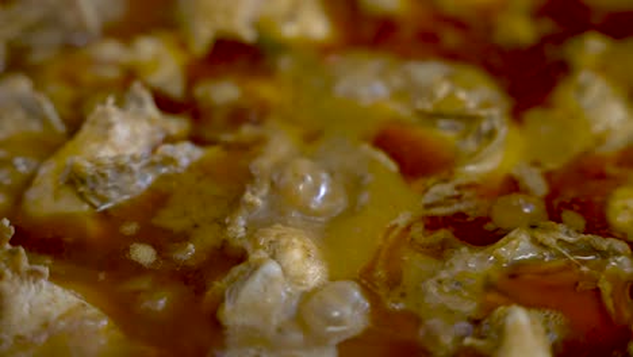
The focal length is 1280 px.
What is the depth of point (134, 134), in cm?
31.6
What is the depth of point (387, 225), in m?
0.298
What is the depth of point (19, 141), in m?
0.318
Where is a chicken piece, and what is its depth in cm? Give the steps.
Location: (432, 103)
Opposite edges: (333, 58), (507, 137)
Size in the image = sqrt((507 - 333)^2 + (137 - 58)^2) = 191 px
Physical size: about 5.0 cm
Depth = focal length * physical size / size in the image = 1280 * 5.0 / 191 = 33.5 cm
